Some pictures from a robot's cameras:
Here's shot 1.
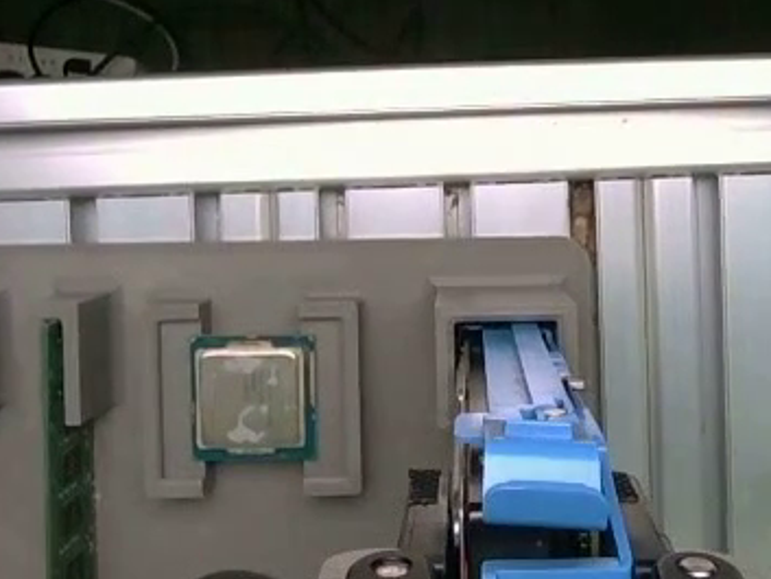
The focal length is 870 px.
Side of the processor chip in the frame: left.
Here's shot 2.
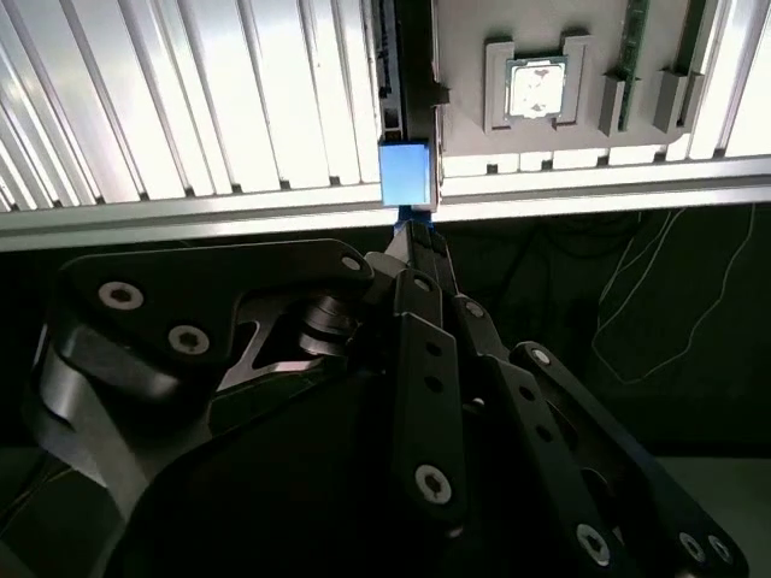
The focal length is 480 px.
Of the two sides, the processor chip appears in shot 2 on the right.
